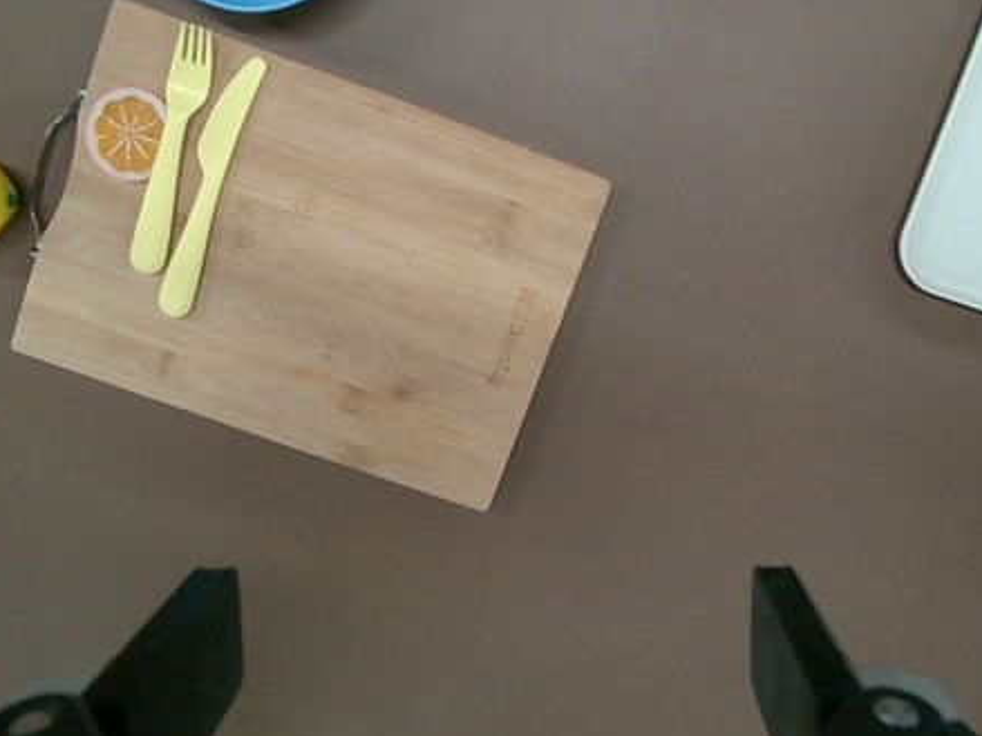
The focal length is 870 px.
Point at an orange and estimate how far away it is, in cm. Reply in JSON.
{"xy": [126, 119], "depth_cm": 53.9}
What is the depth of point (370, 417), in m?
0.57
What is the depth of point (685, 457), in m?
0.59
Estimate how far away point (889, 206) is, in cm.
57.7
